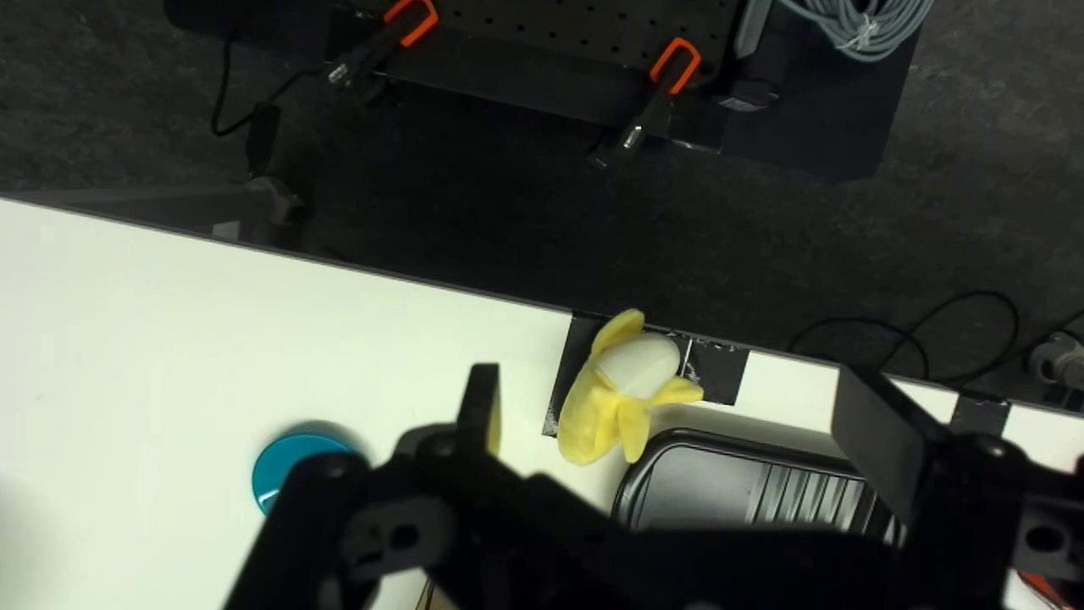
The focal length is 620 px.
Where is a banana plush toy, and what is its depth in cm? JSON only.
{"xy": [627, 382], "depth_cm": 45.3}
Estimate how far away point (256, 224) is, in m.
1.173
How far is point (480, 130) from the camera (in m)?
1.250
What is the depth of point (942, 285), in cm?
129.7
